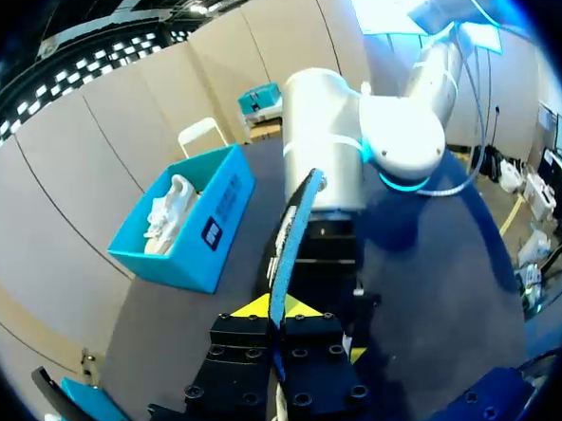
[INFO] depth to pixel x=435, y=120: 16 centimetres
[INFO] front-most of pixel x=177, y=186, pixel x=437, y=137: Pixel x=437, y=137
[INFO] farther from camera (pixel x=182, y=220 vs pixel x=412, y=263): Pixel x=182, y=220
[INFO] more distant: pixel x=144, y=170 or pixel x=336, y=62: Pixel x=144, y=170
